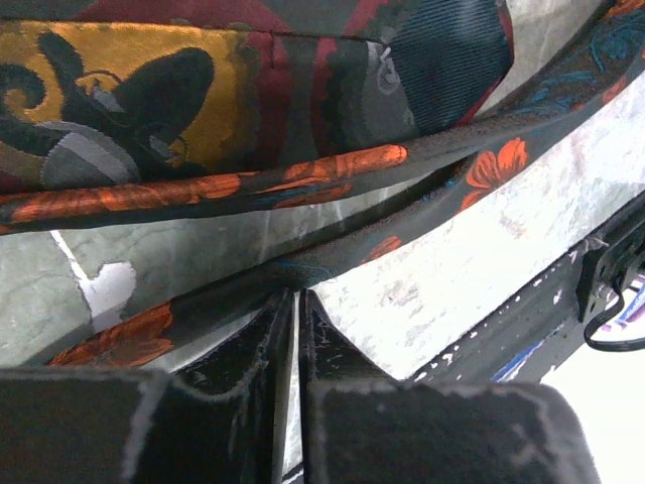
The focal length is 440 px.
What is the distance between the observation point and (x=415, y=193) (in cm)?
17.0

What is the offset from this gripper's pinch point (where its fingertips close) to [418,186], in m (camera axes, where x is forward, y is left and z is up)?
(0.020, -0.046, 0.040)

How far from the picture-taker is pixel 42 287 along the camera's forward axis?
0.342 feet

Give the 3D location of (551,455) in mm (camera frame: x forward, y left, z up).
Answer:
(31, -16, -15)

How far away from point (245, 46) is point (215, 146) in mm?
25

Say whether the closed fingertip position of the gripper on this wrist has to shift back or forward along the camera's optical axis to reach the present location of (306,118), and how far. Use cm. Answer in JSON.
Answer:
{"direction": "back", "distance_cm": 2.6}

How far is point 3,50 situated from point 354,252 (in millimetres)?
111

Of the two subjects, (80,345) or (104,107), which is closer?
(104,107)

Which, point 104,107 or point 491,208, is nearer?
point 104,107

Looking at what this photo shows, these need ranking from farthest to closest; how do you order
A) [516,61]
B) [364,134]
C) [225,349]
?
[516,61] > [364,134] > [225,349]

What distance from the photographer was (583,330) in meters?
0.354

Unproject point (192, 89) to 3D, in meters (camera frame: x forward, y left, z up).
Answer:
(0.102, 0.031, 0.036)

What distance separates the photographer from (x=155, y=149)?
0.102m

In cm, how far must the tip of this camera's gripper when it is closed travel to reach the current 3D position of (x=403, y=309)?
7.0

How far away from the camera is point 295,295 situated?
0.465ft

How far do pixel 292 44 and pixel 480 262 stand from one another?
15.5 centimetres

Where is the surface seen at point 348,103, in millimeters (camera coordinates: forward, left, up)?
(128, -8, 41)

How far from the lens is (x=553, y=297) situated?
30.1 centimetres

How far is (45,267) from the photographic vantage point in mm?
103

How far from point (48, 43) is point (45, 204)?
0.105ft

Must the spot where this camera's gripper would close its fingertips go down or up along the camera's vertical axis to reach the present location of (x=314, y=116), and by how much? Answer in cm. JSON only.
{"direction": "up", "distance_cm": 5.4}

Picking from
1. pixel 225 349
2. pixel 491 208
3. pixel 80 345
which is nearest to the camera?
pixel 225 349

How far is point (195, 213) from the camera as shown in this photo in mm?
116

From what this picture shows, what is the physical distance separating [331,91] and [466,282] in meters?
0.138

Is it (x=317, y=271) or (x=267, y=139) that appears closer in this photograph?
(x=267, y=139)

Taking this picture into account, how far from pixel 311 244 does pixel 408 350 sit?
0.097 meters

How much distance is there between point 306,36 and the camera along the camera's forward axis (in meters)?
0.115
